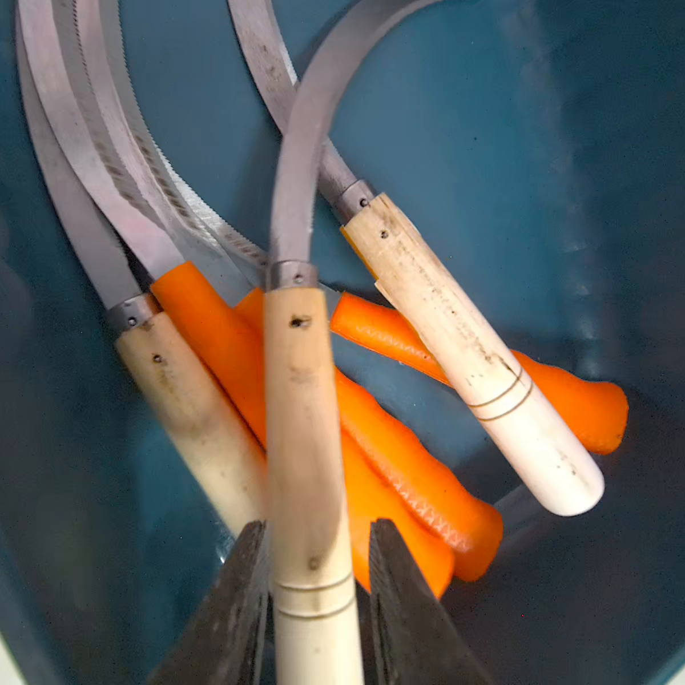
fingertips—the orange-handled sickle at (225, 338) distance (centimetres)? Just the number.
6.0
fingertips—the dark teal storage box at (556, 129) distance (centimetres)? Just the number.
19.8
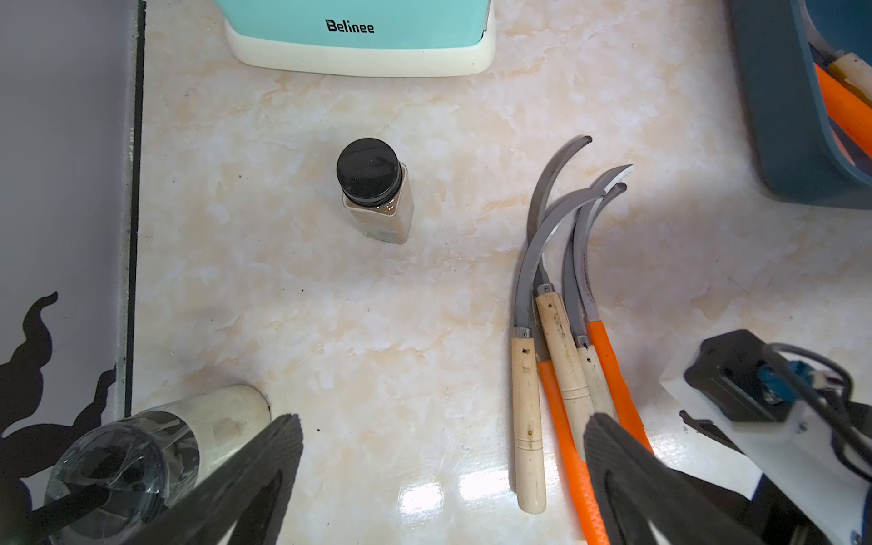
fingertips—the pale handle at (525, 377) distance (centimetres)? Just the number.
18.4
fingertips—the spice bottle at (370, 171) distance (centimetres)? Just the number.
15.7
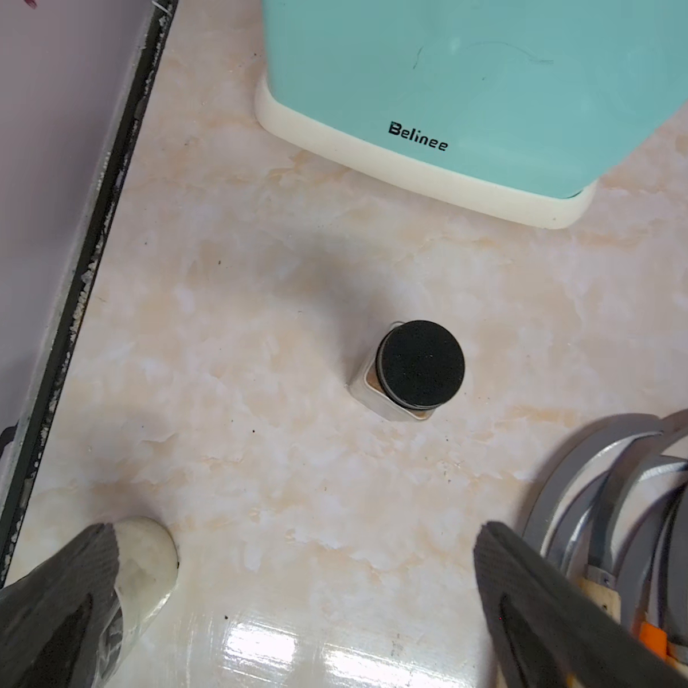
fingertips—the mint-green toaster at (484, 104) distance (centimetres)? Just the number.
24.8
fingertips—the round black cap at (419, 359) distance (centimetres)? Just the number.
12.1
